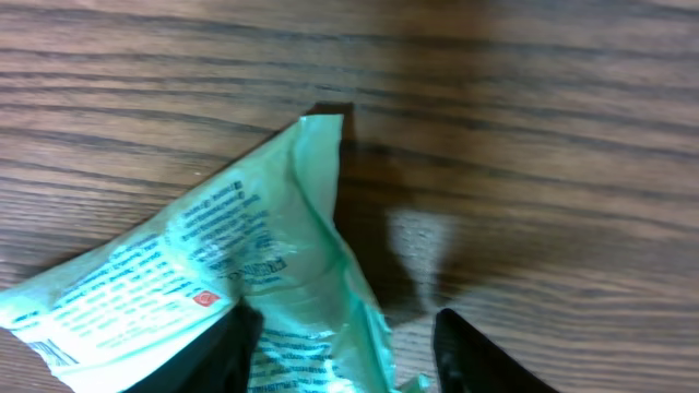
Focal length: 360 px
A hand reaching in from which edge of the photo is more likely to knock the teal packet at (x=113, y=310), right or left?
A) right
B) left

B

In the camera's view, shifting the gripper which way, left or right, would narrow the sideways gap to the barcode at (x=57, y=358)?
A) left
B) right

A

In a left-right flipped copy of this image, is the teal packet at (x=113, y=310) to the right or left of the gripper?
A) left
B) right

B

Ignoring the half of the frame that the barcode at (x=57, y=358) is in, which half remains to look at, right or left?
A) left
B) right

B

